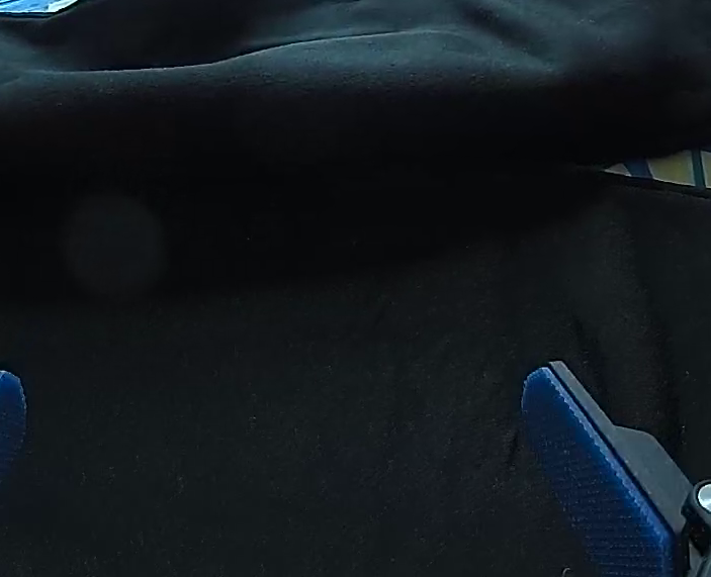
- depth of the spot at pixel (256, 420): 17.0 cm
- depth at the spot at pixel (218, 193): 21.0 cm
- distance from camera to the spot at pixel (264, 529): 15.4 cm
